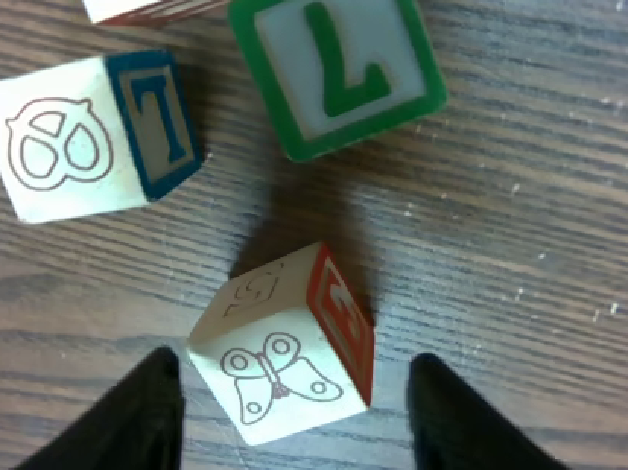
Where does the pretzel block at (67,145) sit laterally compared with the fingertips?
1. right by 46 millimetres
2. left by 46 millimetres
2
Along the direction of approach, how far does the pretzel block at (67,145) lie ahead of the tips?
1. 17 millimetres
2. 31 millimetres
1
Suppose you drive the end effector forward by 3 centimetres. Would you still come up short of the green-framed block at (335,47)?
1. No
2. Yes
1
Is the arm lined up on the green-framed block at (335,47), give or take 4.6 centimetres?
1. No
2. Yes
1
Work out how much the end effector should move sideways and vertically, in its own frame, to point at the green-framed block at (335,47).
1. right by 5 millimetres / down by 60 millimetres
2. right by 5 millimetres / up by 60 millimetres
2
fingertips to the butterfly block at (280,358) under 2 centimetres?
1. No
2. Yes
2
